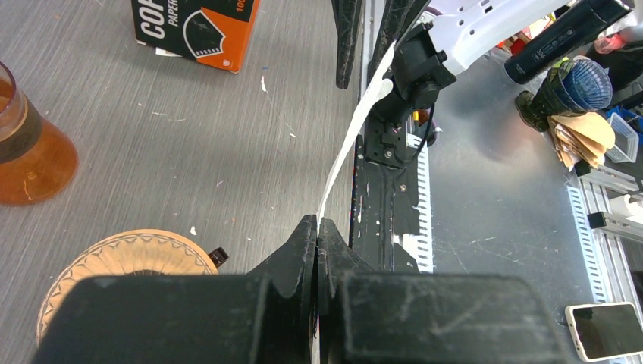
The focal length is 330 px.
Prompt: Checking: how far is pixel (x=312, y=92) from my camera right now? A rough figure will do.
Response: around 50 cm

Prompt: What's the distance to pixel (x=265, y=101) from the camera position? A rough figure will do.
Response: around 46 cm

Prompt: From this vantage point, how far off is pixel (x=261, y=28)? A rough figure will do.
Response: around 51 cm

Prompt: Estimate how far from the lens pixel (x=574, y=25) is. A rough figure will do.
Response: around 59 cm

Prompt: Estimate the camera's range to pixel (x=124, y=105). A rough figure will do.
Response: around 39 cm

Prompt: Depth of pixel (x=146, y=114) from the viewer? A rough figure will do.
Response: around 40 cm

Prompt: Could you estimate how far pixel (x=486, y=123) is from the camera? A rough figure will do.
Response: around 63 cm

